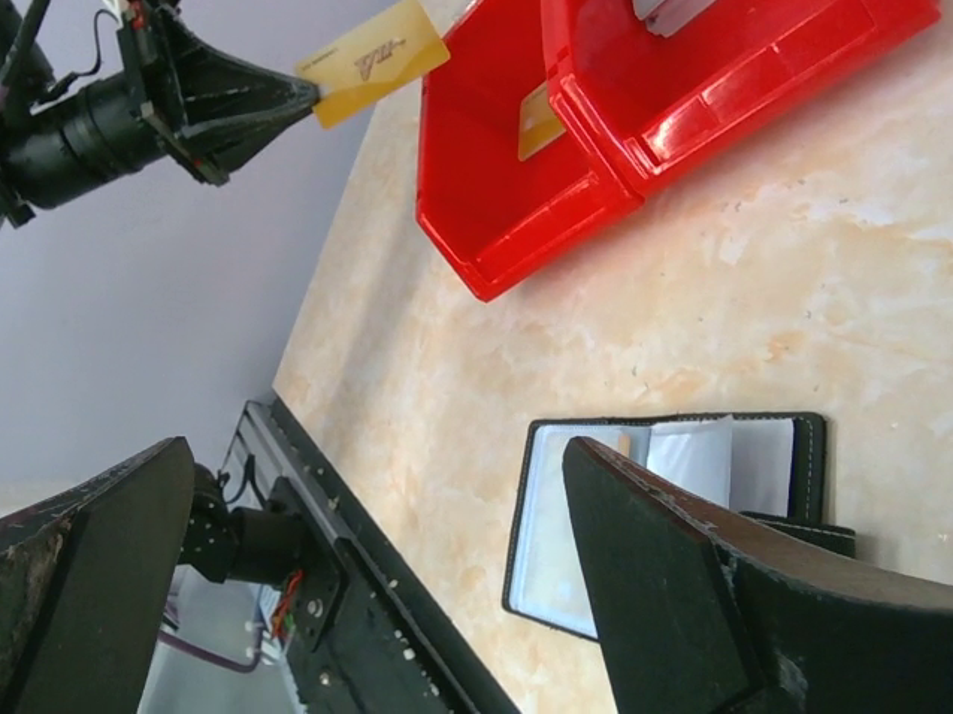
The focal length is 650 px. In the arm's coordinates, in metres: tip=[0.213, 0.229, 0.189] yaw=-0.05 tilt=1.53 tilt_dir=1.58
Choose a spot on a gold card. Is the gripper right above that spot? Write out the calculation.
Gold card: at (374, 60)
Going straight down, the gripper lands at: (798, 578)
Offset right in the picture ~ -0.062 m
Offset up in the picture ~ 0.296 m
Picture right, in the arm's axes = (cos(yaw), sin(yaw)) = (cos(-0.05), sin(-0.05)) = (0.999, -0.050)
Picture up, in the arm's axes = (-sin(yaw), cos(yaw)) = (0.050, 0.999)
Move = offset right * picture right + offset up * picture up = -0.062 * (0.999, -0.050) + 0.296 * (0.050, 0.999) = (-0.047, 0.299) m
New position = tip + move = (0.213, 0.229) + (-0.047, 0.299) = (0.166, 0.528) m
Distance to move = sqrt((-0.047)**2 + 0.299**2) = 0.303 m
Lined up (within 0.02 m)? 0.303 >= 0.02, so no
